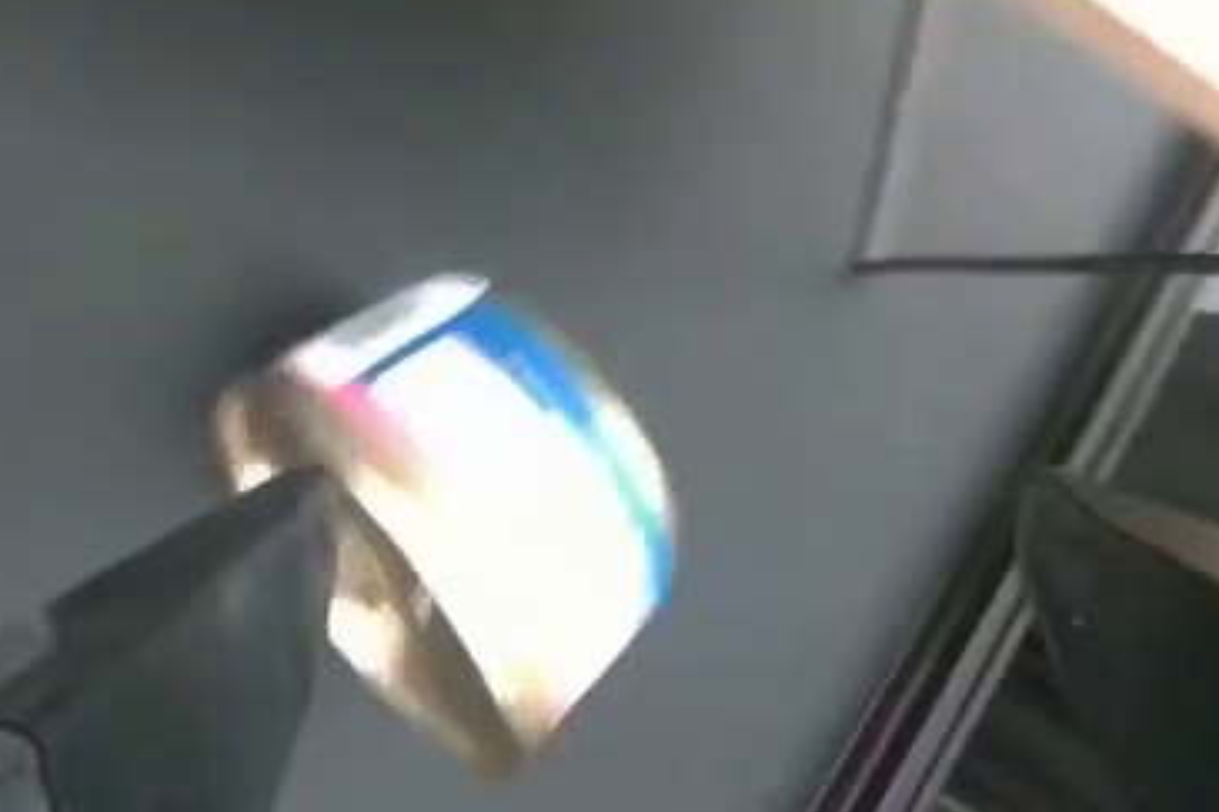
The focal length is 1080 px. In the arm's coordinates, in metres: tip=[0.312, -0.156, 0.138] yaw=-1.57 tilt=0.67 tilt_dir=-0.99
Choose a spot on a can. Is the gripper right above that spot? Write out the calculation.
Can: at (465, 422)
Spot straight below the gripper: (389, 440)
Error right in the picture: about 0.013 m
Error up in the picture: about 0.002 m
Picture right, in the arm's axes = (cos(yaw), sin(yaw)) = (cos(-1.57), sin(-1.57)) = (0.001, -1.000)
Picture up, in the arm's axes = (-sin(yaw), cos(yaw)) = (1.000, 0.001)
Move = error right * picture right + error up * picture up = 0.013 * (0.001, -1.000) + 0.002 * (1.000, 0.001) = (0.002, -0.013) m
Goal = tip + move = (0.312, -0.156) + (0.002, -0.013) = (0.314, -0.169) m
Distance to move = sqrt(0.002^2 + (-0.013)^2) = 0.013 m
Lined up (within 0.02 m)? 0.013 < 0.02, so yes
